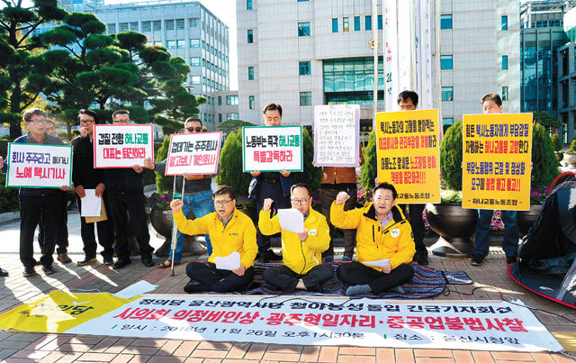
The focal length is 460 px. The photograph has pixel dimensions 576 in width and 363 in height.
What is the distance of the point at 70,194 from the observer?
12.8 metres

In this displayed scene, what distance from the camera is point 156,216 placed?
7.01 m

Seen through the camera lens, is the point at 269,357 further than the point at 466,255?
No

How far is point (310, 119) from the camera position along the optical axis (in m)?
38.8

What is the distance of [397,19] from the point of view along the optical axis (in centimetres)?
909

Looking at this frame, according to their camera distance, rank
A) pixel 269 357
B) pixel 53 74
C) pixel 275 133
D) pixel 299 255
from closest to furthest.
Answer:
pixel 269 357 → pixel 299 255 → pixel 275 133 → pixel 53 74

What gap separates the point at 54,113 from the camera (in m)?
24.4

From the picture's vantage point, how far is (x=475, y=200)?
19.1 feet

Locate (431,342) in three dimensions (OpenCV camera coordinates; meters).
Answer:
(1.12, 1.25, 3.54)

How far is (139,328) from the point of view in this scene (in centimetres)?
405

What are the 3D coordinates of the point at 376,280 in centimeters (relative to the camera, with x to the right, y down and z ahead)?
(93, 103, 476)

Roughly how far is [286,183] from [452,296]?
8.19 feet

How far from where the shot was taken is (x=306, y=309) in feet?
14.1

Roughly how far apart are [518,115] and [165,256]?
5.25 m

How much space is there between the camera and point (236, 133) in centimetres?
772

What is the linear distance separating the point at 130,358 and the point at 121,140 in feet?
11.4

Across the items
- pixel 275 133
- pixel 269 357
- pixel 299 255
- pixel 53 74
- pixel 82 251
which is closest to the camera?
pixel 269 357

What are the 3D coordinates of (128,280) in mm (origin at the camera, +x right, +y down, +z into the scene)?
(-2008, 1244, 5723)

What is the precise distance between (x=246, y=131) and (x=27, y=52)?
802 inches

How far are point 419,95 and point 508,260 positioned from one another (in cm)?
428

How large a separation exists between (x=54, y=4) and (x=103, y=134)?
20.0 meters

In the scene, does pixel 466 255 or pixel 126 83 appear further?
pixel 126 83

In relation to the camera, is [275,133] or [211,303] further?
[275,133]
